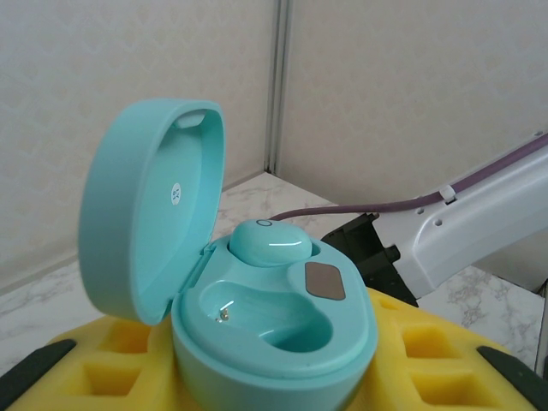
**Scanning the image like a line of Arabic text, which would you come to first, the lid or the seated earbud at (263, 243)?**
the seated earbud

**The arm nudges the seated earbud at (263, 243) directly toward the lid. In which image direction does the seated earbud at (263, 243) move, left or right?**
left

